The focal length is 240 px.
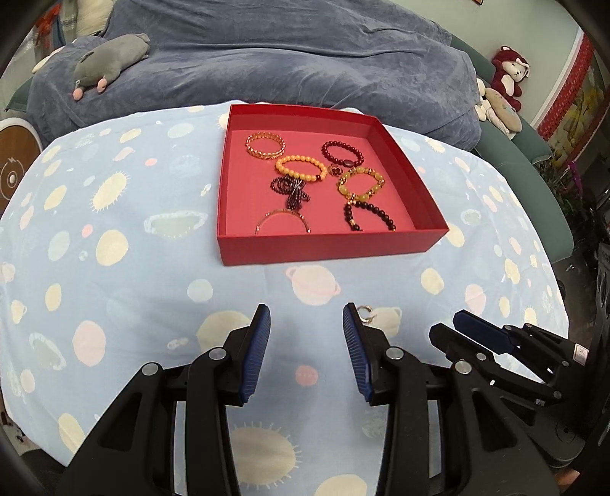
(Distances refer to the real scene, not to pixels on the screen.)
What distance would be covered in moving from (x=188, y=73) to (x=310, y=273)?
85.5 centimetres

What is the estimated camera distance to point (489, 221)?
352 millimetres

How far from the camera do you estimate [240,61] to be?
0.647m

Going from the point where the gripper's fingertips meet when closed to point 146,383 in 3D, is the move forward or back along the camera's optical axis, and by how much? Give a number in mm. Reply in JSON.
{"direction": "back", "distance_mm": 73}

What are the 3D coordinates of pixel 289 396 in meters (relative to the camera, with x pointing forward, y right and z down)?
(0.164, -0.013, 0.122)

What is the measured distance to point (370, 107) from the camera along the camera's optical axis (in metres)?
0.778

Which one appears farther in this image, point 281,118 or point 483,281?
point 281,118

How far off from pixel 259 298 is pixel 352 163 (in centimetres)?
23.5

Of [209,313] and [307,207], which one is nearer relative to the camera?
[209,313]

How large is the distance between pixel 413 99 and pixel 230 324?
107.6 centimetres

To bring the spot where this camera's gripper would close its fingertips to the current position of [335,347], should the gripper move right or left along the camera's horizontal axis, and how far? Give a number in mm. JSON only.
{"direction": "right", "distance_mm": 27}

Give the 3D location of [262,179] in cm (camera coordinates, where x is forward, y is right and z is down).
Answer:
(28.0, -5.4, -8.5)

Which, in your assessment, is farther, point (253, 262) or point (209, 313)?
point (253, 262)

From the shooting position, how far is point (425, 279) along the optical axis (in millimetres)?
251

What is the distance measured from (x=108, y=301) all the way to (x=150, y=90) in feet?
2.663

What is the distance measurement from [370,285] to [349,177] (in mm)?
155

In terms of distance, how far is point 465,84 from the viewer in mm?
862

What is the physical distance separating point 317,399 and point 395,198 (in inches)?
10.66

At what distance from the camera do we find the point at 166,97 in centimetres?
59.3

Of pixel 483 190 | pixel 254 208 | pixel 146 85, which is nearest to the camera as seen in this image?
pixel 254 208

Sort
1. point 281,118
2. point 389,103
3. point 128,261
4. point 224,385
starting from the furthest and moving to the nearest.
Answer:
point 389,103 > point 281,118 > point 128,261 > point 224,385

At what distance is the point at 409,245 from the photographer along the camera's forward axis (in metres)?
0.244

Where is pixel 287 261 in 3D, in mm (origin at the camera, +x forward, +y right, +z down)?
(224, -17, 13)

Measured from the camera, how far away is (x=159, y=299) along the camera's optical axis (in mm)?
181

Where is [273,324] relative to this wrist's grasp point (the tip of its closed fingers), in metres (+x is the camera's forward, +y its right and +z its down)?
(0.064, -0.028, 0.031)

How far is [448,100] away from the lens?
858mm

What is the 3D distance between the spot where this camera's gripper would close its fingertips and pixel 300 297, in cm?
8.3
